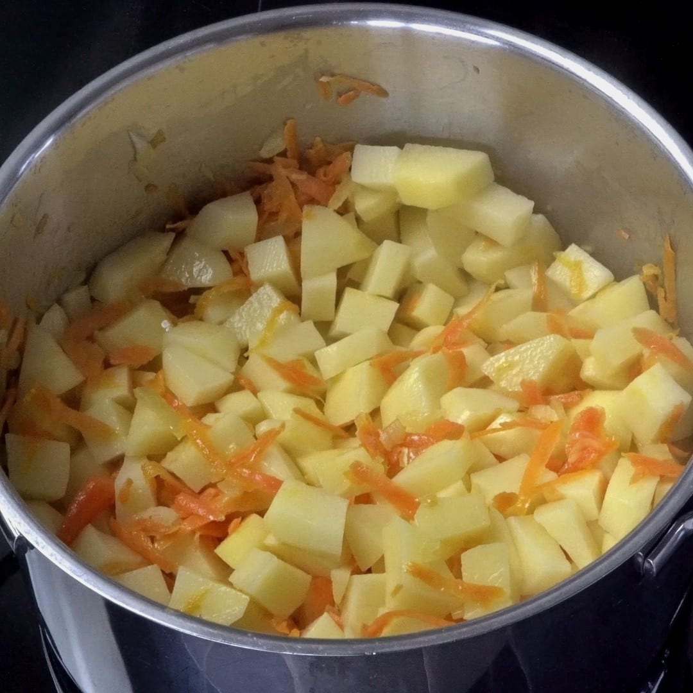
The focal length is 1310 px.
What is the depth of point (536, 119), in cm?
41.9
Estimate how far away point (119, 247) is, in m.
0.441
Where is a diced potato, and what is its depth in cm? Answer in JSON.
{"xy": [512, 256], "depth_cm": 43.0}
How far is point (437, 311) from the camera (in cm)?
42.8
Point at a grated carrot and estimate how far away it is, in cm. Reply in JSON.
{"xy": [399, 614], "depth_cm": 34.0}
